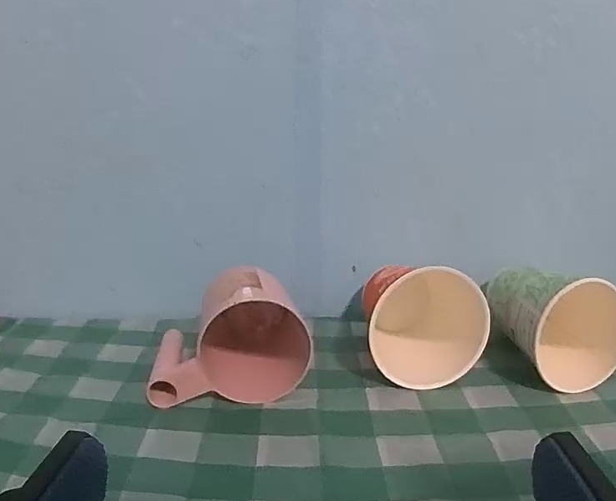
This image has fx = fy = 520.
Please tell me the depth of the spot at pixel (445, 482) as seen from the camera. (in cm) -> The spot at pixel (445, 482) sits about 24.7 cm away.
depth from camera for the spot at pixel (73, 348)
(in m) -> Around 0.388 m.
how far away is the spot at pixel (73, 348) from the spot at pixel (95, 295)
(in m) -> Best guess: 0.072 m.
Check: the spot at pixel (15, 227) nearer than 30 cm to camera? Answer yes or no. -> No.
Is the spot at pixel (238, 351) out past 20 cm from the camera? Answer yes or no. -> Yes.
